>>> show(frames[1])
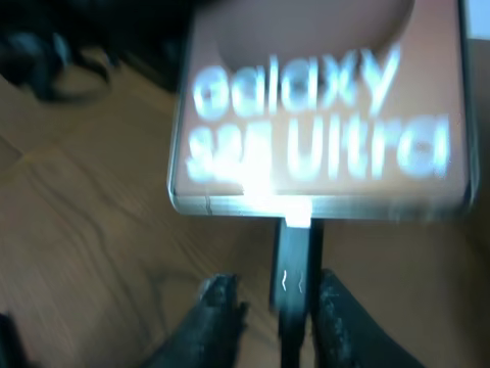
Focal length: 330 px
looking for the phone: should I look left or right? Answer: right
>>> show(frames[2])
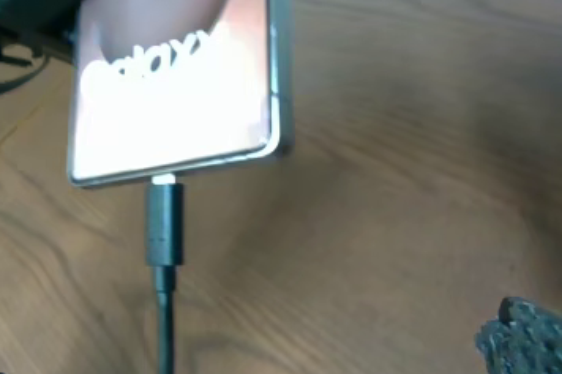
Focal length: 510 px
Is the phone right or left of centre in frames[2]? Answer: left
